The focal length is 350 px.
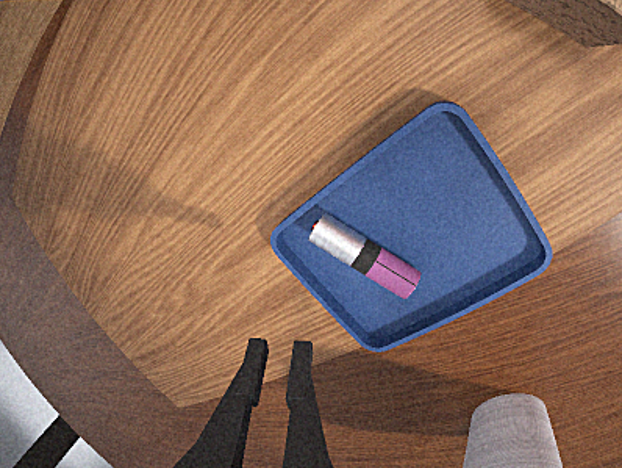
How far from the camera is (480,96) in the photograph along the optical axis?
116 millimetres

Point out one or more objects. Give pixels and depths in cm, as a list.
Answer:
- tray [422,226]: 14.4 cm
- battery [364,255]: 14.5 cm

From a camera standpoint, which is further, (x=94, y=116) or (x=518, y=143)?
(x=94, y=116)

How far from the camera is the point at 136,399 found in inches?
14.32

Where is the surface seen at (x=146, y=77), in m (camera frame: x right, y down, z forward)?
(-0.090, -0.082, 0.162)

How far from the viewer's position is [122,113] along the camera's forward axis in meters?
0.18

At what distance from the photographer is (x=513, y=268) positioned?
137mm

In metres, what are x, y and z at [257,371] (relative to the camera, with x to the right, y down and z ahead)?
(-0.018, 0.045, 0.108)

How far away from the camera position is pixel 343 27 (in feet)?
0.40

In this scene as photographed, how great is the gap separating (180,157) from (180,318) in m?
0.12

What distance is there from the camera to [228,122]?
6.21 inches

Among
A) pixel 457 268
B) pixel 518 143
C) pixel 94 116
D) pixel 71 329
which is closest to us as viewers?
pixel 518 143

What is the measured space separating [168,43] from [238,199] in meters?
0.09

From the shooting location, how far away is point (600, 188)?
111mm

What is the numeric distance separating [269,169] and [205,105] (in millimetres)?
45

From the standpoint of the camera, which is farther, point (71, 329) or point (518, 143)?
point (71, 329)

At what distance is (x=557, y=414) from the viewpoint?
0.558ft

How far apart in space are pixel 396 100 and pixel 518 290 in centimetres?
10.4
